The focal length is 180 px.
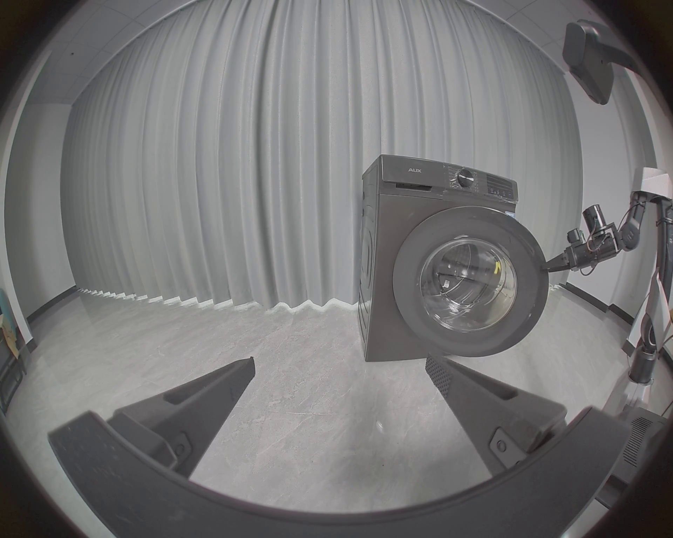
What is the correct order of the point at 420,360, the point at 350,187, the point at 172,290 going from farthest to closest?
the point at 172,290 → the point at 350,187 → the point at 420,360

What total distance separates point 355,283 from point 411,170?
777 mm

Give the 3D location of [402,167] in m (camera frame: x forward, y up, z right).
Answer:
(0.489, 0.306, 0.202)

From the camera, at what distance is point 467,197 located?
0.510 metres

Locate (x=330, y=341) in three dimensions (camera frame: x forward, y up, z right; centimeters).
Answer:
(92.2, -38.5, -2.9)

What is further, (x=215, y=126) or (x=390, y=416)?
(x=215, y=126)

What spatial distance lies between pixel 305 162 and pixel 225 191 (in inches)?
20.22

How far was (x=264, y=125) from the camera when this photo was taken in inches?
32.86

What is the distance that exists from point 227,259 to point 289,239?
0.435 meters

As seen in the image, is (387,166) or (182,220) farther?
(182,220)

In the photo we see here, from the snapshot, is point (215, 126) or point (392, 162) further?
point (215, 126)

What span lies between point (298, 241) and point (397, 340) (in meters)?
0.789

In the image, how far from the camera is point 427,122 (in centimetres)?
84.9

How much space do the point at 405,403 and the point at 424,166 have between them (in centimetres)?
83.8

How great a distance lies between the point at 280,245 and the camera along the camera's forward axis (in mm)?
1083

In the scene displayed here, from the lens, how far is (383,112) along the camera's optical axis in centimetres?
80.9

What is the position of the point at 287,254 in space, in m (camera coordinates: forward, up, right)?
(1.090, 0.090, -0.294)

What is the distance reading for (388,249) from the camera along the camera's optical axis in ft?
1.925

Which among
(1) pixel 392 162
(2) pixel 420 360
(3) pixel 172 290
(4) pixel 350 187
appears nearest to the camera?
(1) pixel 392 162

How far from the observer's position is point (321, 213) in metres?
1.035

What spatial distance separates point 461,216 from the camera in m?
0.542

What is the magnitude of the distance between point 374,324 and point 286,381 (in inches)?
17.48

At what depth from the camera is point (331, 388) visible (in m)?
0.655
